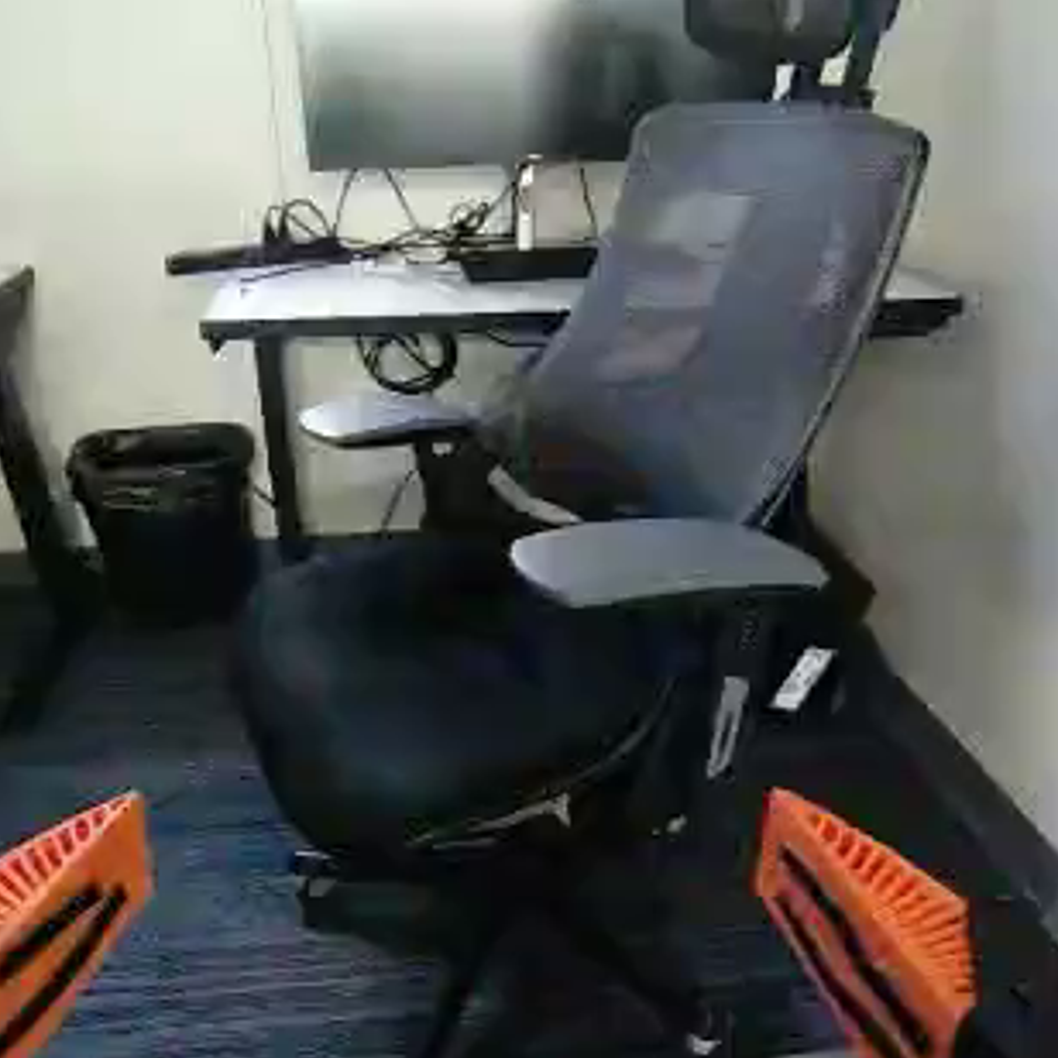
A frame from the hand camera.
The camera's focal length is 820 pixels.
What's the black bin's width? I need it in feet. Probably around 1.1 ft.
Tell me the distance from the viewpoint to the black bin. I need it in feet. That's 5.7 ft.
